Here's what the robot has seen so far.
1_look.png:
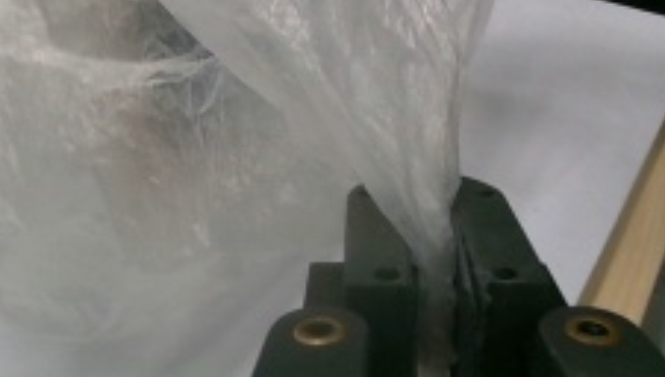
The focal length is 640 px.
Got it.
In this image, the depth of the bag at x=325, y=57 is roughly 10 centimeters.
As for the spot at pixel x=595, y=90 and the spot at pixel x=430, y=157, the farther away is the spot at pixel x=595, y=90.
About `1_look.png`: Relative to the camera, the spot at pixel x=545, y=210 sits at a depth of 32 centimeters.
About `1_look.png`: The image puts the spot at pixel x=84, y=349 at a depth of 24 centimeters.
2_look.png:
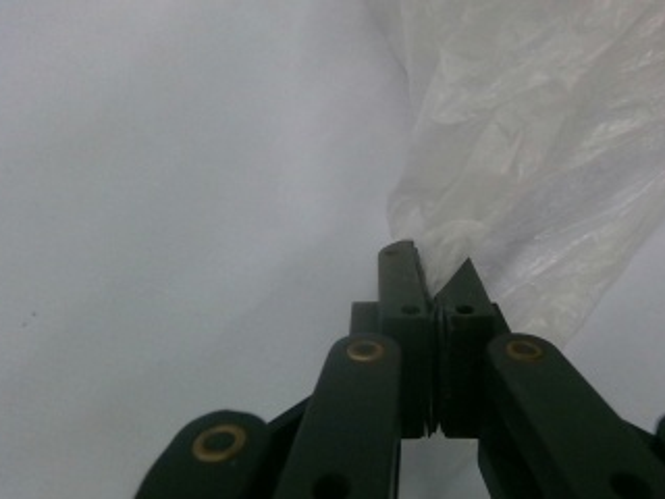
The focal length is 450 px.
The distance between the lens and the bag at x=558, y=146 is 12 centimeters.
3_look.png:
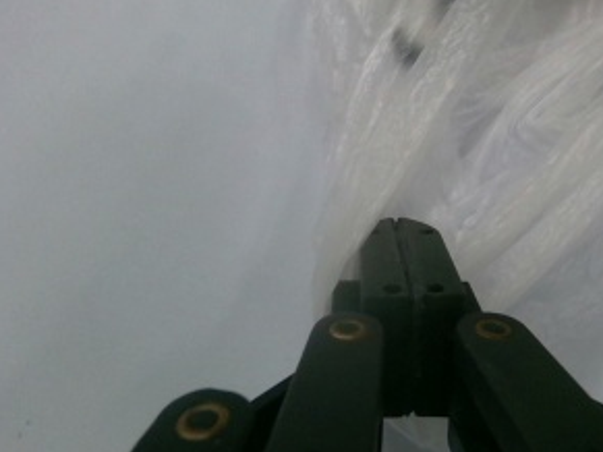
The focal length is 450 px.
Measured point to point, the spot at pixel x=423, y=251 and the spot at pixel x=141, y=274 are 8 centimeters apart.
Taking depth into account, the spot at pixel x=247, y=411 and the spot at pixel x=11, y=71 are 15 centimeters apart.
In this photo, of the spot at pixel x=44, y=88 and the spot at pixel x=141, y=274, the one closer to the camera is the spot at pixel x=141, y=274.
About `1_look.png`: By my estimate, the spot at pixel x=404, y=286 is 8 centimeters from the camera.
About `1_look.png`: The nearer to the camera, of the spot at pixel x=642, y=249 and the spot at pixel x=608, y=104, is the spot at pixel x=642, y=249.
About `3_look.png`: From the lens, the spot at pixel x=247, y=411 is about 6 centimeters away.
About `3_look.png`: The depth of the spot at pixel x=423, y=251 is 9 centimeters.
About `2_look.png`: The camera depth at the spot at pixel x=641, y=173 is 12 centimeters.
